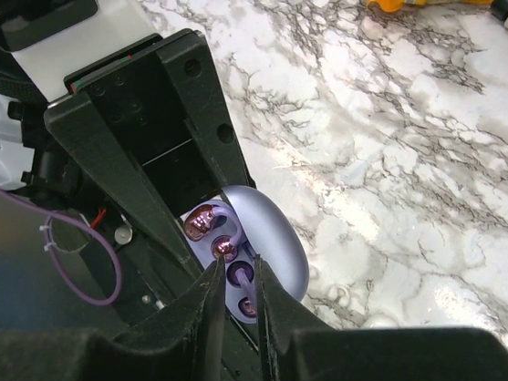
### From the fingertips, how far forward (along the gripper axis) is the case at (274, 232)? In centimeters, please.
About 1.4 centimeters.

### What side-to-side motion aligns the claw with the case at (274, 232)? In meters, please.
Just about 0.015 meters to the right.

